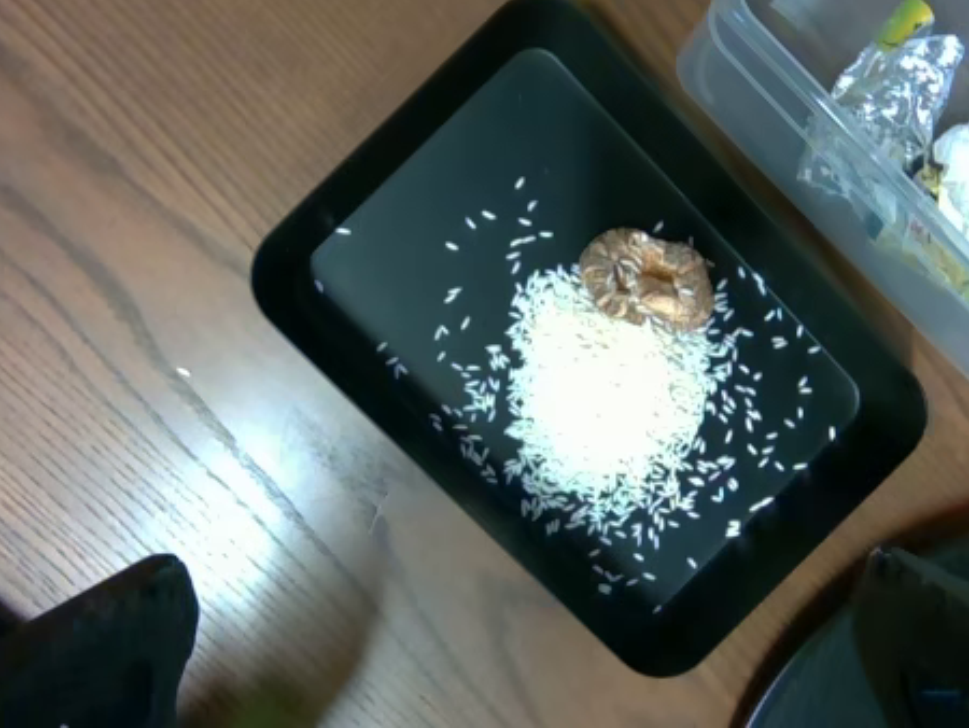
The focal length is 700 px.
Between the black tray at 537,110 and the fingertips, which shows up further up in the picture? the black tray at 537,110
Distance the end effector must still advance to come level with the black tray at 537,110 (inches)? 10.8
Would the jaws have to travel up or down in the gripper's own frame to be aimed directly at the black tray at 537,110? up
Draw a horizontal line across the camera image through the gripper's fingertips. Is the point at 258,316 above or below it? above
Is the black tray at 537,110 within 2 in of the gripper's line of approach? yes
